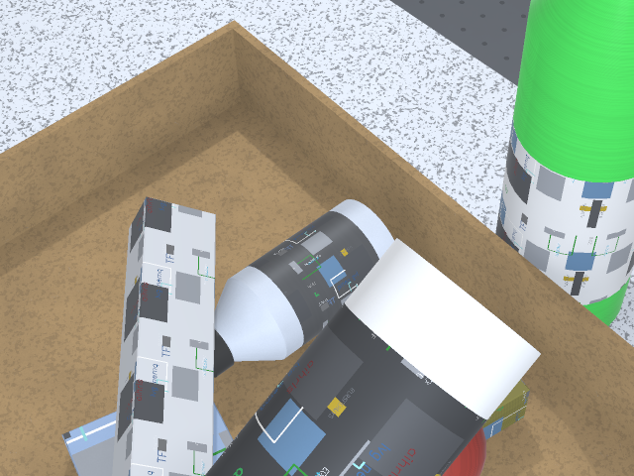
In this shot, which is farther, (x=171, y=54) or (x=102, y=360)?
(x=171, y=54)

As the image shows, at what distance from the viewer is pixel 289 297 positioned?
0.720m

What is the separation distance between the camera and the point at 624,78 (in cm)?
58.3

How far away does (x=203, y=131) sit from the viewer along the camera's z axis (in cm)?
88.2

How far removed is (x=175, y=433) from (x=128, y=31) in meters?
0.426

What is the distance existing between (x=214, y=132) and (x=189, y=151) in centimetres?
2.5

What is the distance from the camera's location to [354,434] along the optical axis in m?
0.535

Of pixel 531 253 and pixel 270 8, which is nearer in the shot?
pixel 531 253

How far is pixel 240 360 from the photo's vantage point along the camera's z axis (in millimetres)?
731

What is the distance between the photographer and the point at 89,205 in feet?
2.758

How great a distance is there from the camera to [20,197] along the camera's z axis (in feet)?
2.637

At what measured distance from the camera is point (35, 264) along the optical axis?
0.810 meters

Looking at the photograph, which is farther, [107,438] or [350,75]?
[350,75]

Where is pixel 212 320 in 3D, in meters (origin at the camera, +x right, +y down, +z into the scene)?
(-0.060, 0.047, 0.687)

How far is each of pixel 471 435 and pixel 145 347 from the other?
0.639 ft

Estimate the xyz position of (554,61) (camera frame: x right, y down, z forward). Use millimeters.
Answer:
(118, -87, 596)

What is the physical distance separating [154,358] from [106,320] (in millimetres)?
135

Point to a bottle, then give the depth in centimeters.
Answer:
(296, 287), 72.3 centimeters
